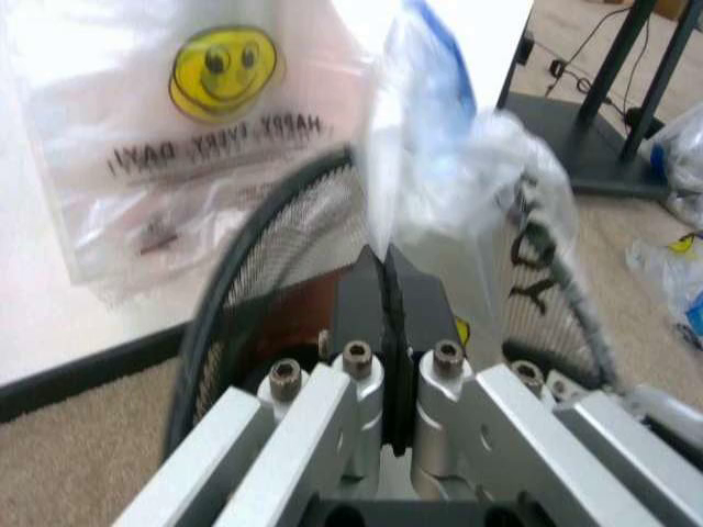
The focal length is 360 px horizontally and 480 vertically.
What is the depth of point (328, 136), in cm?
44.0
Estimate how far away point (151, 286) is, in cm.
38.4
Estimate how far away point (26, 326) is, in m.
0.42
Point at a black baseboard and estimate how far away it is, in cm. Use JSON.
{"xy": [49, 387], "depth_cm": 47.8}
